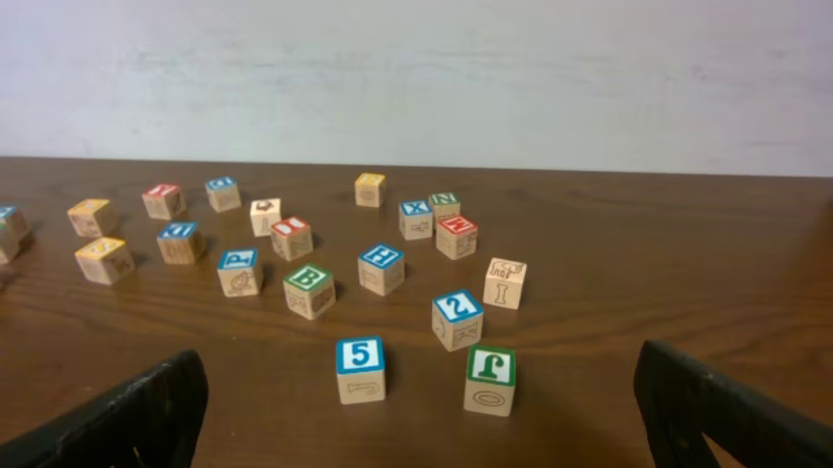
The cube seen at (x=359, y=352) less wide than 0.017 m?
no
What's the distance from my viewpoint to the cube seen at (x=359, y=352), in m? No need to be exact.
The cube seen at (x=359, y=352) sits about 0.28 m away.
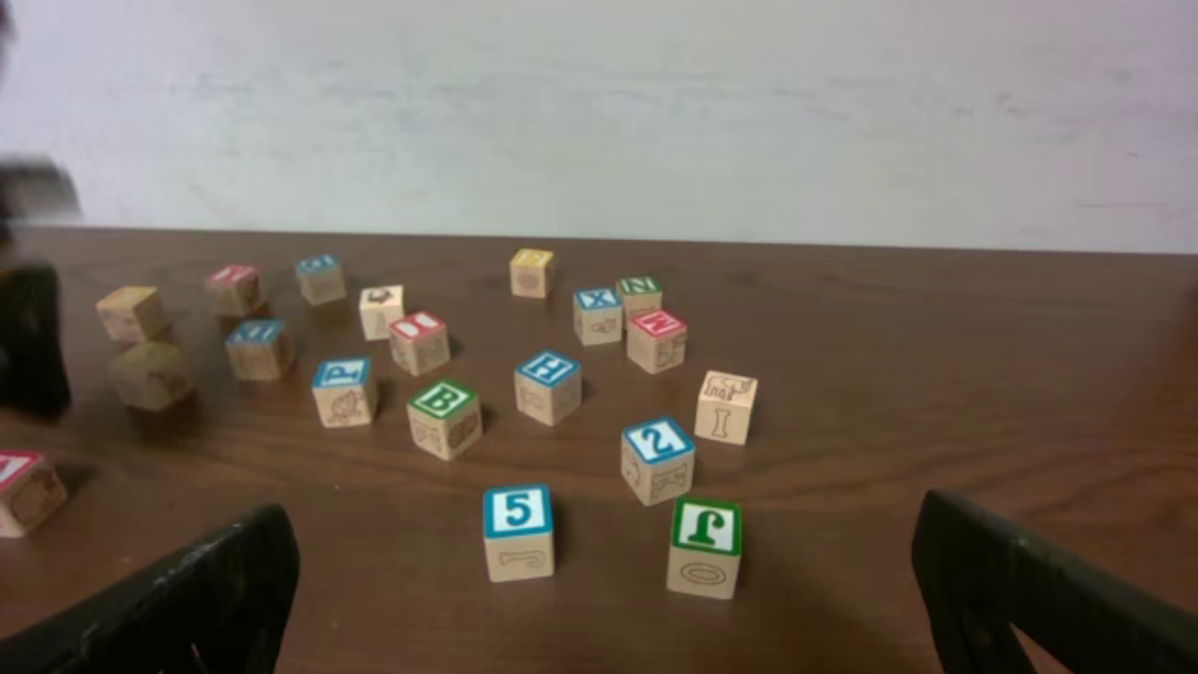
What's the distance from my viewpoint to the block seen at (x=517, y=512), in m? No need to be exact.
The block seen at (x=517, y=512) sits about 0.28 m away.
